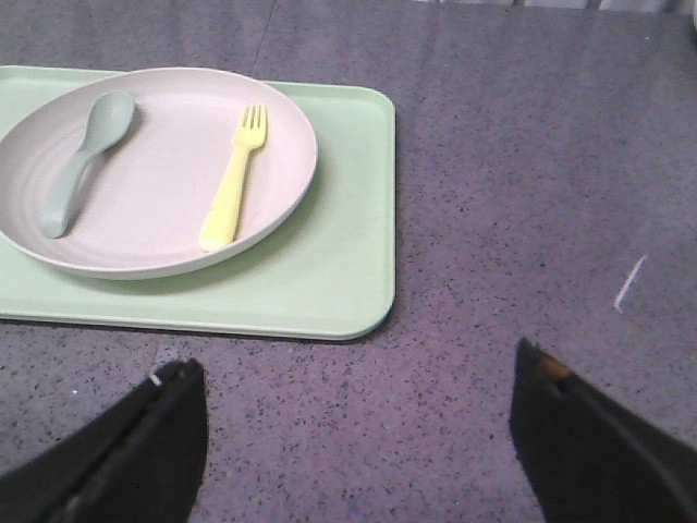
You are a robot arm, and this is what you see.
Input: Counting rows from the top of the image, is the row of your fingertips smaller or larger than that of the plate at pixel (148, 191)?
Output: The row number is larger for the fingertips.
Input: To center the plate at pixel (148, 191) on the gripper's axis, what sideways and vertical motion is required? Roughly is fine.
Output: Move 147 millimeters to the left and 27 millimeters down.
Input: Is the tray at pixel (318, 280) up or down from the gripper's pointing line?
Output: To aim directly at the tray at pixel (318, 280), the end effector must shift, in its own frame, down.
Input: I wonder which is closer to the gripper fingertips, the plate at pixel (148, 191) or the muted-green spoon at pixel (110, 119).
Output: It would be the plate.
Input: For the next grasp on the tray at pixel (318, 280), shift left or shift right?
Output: Left, as far as I can tell.
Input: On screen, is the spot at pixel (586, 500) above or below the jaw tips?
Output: The spot at pixel (586, 500) appears below the jaw tips in the photo.
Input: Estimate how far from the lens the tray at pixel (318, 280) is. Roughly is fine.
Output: 337 millimeters or so.
